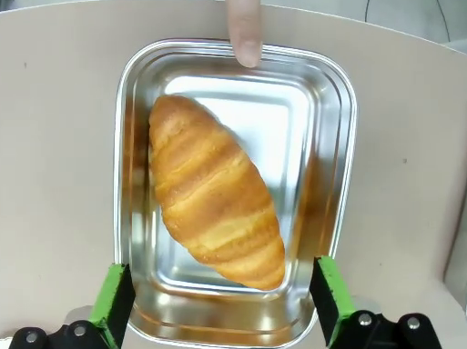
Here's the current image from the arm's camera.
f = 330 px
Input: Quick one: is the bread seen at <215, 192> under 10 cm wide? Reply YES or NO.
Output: YES
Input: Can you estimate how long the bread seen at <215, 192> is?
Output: 14.4 cm
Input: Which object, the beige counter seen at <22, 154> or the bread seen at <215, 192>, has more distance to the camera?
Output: the beige counter
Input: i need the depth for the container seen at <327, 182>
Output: 19.0 cm
